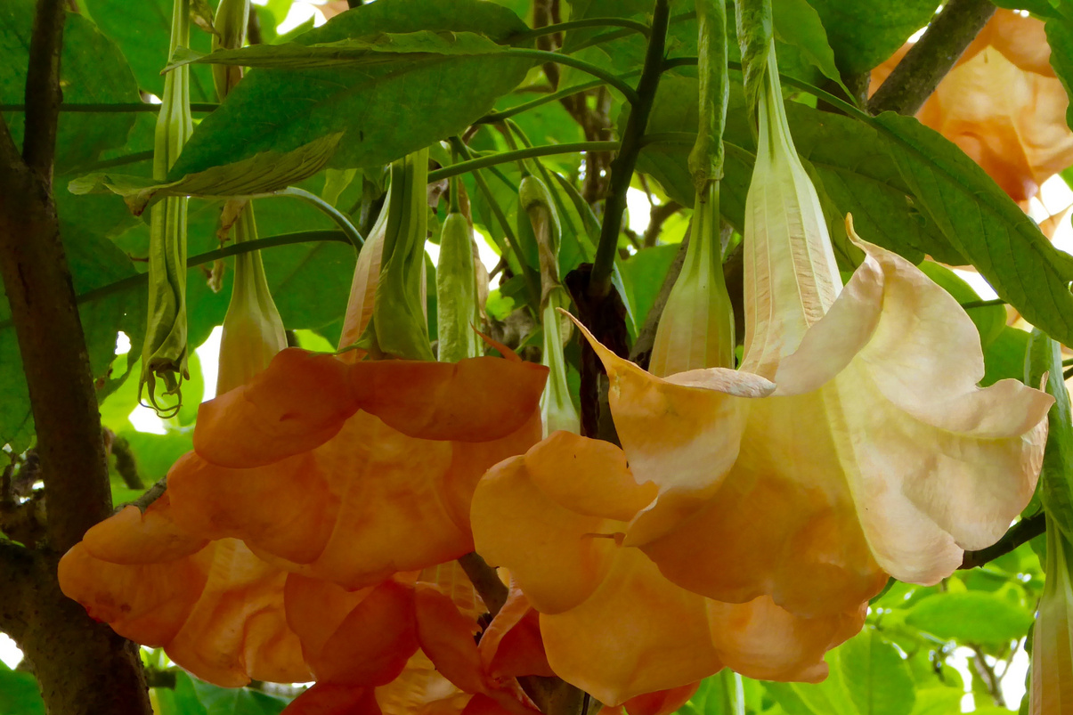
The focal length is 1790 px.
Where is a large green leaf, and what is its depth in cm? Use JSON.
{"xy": [822, 153], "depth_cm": 82.9}
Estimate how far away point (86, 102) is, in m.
0.95
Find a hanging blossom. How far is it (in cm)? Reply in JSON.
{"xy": [825, 425], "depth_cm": 61.0}
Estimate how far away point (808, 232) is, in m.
0.62
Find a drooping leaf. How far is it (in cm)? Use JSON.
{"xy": [1007, 247], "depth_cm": 74.0}
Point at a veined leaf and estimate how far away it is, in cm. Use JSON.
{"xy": [345, 51], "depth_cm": 68.6}
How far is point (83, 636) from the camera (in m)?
0.84
